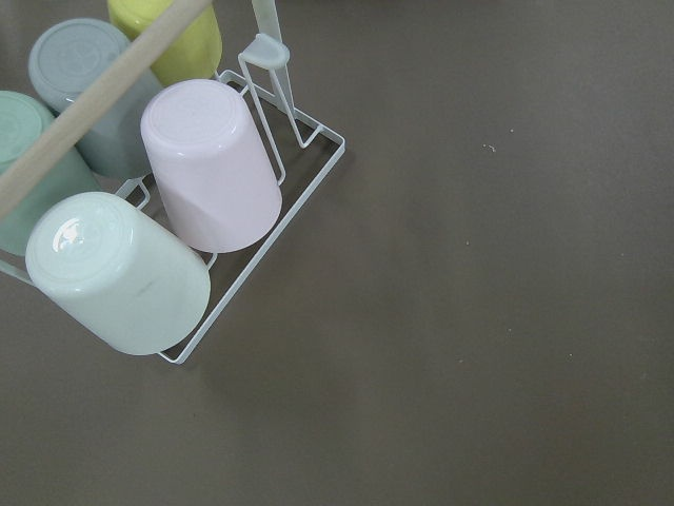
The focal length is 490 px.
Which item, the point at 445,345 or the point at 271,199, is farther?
the point at 445,345

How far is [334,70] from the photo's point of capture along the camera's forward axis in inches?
17.69

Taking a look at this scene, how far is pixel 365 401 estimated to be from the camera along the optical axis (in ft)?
1.18

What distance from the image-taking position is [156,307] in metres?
0.26

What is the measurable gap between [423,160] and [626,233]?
17.5cm

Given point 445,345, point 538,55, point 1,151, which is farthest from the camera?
point 538,55

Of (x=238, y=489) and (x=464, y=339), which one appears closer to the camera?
(x=238, y=489)

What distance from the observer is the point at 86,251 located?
0.23 meters

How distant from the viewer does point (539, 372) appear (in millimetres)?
366

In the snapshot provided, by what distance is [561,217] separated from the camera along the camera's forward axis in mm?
404

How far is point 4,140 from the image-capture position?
0.816 ft

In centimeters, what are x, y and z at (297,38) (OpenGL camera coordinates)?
(-3.8, 20.4, -46.0)

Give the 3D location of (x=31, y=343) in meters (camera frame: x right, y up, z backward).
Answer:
(-0.234, -0.067, -0.374)

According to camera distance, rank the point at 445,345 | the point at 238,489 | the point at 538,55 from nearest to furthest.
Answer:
the point at 238,489 → the point at 445,345 → the point at 538,55

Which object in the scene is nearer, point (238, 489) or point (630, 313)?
point (238, 489)

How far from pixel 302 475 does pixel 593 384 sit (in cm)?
22.3

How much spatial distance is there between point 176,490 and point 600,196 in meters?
0.40

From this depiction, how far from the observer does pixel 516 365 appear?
0.37 meters

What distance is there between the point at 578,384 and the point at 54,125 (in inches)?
14.76

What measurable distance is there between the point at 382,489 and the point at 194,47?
32.3 cm

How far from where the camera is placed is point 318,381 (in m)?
0.36

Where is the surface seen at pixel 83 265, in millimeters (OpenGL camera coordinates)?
(-117, -4, -226)
